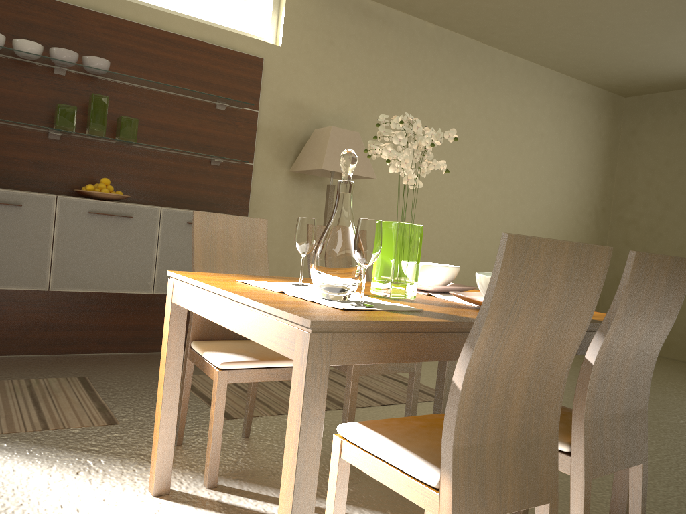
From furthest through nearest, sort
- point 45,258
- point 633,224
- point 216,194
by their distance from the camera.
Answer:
point 633,224 > point 216,194 > point 45,258

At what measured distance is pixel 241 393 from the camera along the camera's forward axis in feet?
11.3

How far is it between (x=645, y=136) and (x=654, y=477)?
17.2 feet

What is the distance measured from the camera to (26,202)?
3419 millimetres

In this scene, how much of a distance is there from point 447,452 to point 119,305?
3.32m

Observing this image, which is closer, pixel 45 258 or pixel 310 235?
pixel 310 235

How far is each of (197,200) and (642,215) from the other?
5.23 metres

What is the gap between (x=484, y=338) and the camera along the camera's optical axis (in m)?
1.23

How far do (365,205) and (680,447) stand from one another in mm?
2957

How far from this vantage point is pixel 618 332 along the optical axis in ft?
5.25

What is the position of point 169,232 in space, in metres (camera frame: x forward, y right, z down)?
(3.89, -1.14, -0.16)

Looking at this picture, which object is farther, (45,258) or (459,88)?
(459,88)

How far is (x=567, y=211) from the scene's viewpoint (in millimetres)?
6770

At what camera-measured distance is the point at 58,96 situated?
12.4 feet

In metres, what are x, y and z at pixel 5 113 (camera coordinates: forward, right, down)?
(3.62, -2.06, -0.88)

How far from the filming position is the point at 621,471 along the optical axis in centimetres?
207

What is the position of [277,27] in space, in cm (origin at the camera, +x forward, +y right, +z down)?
(471, -52, -182)

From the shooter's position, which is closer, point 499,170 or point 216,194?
point 216,194

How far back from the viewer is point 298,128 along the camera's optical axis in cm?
478

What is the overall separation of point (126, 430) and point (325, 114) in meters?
3.08

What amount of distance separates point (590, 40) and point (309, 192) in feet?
9.81

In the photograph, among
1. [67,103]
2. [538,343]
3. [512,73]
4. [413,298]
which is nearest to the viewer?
[538,343]

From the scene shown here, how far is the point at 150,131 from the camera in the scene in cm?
410
